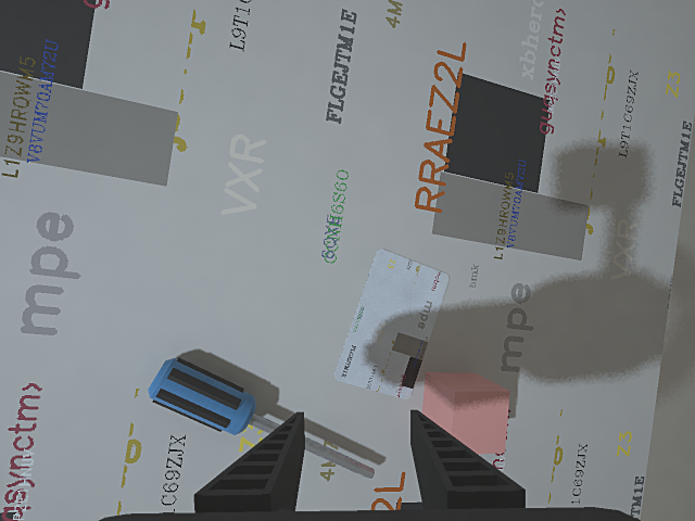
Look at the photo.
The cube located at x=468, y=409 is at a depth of 9 inches.
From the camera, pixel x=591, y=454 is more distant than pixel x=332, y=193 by 2 inches.
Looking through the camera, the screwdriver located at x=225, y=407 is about 8 inches away.
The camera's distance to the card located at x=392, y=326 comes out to 10 inches.
